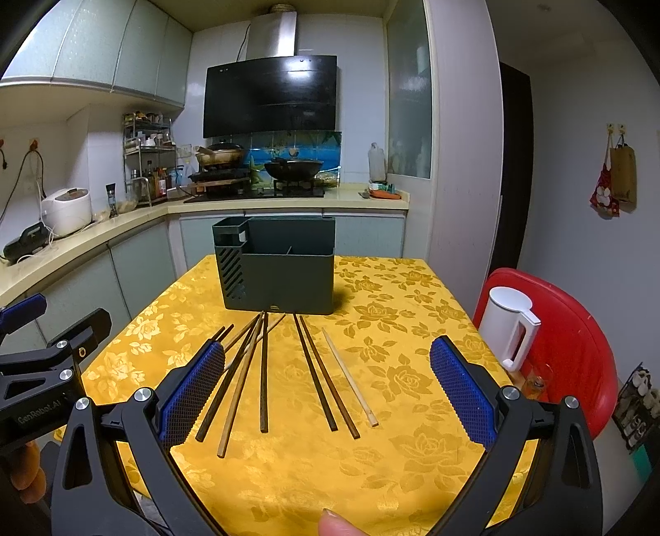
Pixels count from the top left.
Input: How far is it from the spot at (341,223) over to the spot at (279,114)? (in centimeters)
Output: 82.2cm.
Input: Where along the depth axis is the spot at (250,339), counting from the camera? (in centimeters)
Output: 38.1cm.
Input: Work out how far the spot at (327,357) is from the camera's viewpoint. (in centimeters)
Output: 35.3cm.
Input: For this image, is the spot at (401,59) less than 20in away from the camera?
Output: No.
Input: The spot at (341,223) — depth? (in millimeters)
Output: 1144mm.
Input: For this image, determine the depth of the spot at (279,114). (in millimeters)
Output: 1304mm.
